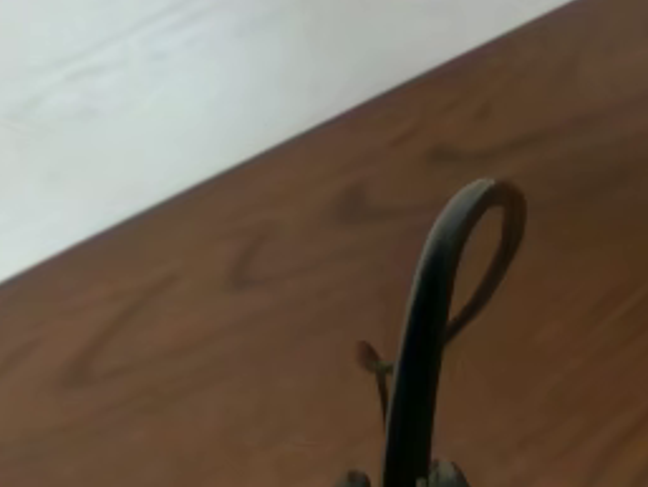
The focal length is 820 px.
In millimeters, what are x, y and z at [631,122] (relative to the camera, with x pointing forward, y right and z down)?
(560, 216, -85)

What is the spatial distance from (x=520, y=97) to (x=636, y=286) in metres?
0.171

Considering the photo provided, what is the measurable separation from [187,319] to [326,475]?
0.508ft

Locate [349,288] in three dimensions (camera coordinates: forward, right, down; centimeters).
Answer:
(55.9, 1.8, 3.1)

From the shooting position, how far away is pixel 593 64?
1.940 ft

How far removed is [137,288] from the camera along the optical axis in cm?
60.7

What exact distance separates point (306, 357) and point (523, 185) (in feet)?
0.620

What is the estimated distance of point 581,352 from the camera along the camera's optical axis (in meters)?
0.493

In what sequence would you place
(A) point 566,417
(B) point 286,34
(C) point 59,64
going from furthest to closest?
(B) point 286,34
(C) point 59,64
(A) point 566,417

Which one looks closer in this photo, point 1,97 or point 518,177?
point 1,97

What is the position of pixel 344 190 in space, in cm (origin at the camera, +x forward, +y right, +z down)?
(59.8, 1.6, -3.9)

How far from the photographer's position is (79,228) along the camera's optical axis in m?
0.629

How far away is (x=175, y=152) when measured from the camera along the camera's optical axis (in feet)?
1.982

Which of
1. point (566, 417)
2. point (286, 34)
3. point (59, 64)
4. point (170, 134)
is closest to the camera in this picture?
point (566, 417)

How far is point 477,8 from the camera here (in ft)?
1.950

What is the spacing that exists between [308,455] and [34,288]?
261mm

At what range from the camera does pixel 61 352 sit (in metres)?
0.599

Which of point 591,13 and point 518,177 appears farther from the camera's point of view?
point 591,13

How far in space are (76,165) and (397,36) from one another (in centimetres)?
24.3

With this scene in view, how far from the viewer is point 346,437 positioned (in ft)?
1.674

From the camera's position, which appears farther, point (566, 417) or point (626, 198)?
point (626, 198)

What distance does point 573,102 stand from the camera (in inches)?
22.87

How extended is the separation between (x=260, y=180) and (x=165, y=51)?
13.1cm
